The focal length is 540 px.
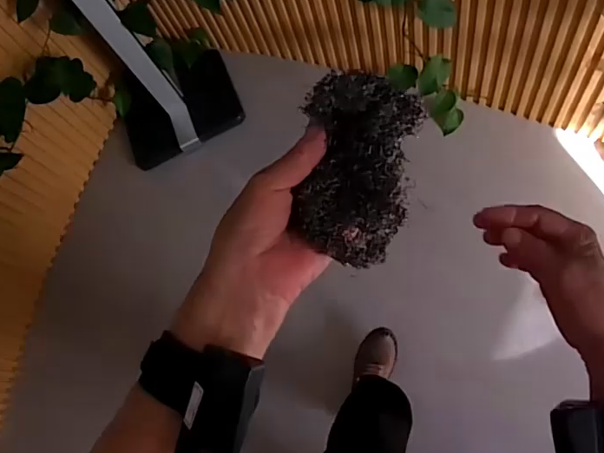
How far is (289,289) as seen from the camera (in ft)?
0.999

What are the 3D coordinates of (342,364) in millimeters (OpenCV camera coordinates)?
(90, 311, 1176)

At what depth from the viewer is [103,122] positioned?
1.556 meters

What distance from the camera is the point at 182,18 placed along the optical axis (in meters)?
1.511

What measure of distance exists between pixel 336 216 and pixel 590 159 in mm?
1218

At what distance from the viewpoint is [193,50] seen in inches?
63.22

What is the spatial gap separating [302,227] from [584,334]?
215mm

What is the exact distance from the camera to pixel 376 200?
29.6 centimetres

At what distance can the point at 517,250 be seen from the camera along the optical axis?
0.357m

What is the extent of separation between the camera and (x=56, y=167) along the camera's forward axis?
1460 millimetres

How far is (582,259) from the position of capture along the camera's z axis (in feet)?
1.093

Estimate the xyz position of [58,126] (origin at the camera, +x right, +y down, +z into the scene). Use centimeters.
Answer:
(-69.1, -29.2, 139.4)

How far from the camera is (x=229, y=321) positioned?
293 millimetres

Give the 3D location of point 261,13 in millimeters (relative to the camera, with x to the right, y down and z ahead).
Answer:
(-112, -576, 1365)
